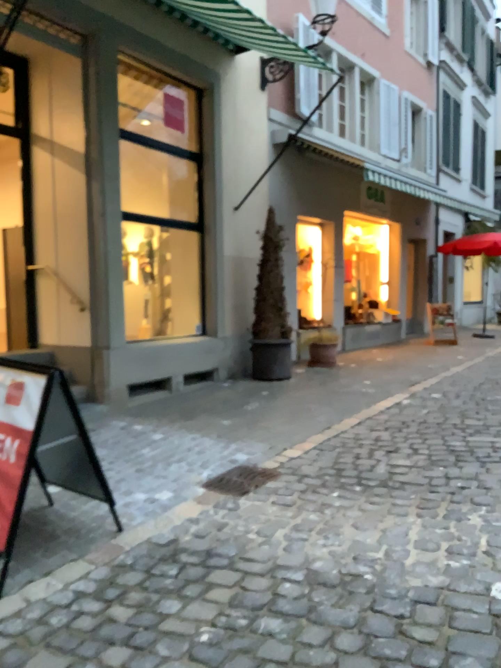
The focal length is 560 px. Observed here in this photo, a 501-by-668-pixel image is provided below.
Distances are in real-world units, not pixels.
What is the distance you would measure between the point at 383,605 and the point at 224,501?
4.69 feet

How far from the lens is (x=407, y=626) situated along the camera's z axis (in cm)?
208

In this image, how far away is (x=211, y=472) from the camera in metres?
3.97

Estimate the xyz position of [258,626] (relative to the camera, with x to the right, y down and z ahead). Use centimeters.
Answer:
(3, 115, 216)

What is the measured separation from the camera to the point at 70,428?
3.98 m

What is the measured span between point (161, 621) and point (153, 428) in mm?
2780

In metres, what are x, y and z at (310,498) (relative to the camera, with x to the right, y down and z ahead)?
(0.38, 1.07, 3.49)

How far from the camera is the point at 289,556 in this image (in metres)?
2.73

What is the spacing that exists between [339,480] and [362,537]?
88cm

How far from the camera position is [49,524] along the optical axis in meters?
3.19

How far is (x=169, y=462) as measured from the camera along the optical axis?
4168mm

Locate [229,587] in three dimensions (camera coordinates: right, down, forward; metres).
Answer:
(-0.09, 1.15, 2.48)

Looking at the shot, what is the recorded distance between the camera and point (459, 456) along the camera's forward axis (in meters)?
4.05

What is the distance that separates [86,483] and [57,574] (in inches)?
32.5

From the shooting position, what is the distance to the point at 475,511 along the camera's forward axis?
10.2ft

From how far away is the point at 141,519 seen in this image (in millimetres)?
3254
